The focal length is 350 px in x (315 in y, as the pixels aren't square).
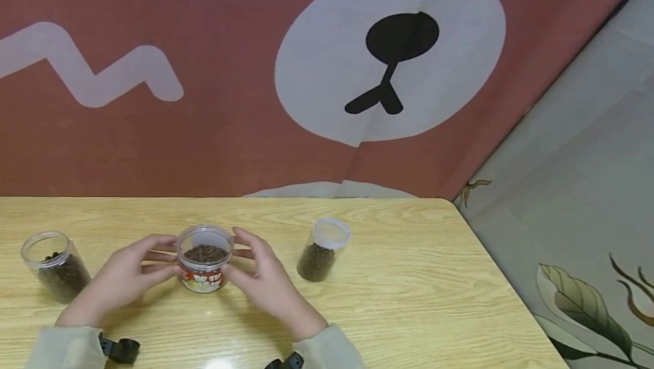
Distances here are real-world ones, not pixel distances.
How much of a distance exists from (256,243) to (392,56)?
13.35 inches

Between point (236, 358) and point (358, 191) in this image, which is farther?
point (358, 191)

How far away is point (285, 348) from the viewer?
456 mm

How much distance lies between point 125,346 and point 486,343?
516 millimetres

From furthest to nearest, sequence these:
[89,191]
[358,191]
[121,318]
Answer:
1. [358,191]
2. [89,191]
3. [121,318]

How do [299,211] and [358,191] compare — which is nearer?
[299,211]

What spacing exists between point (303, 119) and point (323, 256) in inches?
9.43

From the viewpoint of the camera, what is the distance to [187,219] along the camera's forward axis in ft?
1.914

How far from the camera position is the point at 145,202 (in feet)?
1.922

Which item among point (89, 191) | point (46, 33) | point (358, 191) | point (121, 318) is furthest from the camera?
point (358, 191)

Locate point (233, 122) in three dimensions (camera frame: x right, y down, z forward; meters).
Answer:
(-0.143, -0.106, 0.522)

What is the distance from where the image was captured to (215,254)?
1.657ft

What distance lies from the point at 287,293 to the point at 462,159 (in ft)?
1.590

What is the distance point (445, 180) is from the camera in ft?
2.540

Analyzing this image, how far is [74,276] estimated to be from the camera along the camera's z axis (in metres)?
0.394

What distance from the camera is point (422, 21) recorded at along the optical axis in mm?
489

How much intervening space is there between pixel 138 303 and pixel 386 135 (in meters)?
0.492

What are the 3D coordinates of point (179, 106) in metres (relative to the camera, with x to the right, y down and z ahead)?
(-0.210, -0.125, 0.475)

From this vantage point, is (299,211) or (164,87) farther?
(299,211)

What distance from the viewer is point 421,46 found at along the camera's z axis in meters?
0.522

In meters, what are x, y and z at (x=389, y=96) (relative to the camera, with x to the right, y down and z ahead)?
(0.094, -0.150, 0.575)

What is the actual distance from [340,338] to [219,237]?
250 mm

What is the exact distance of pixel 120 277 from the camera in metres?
0.374
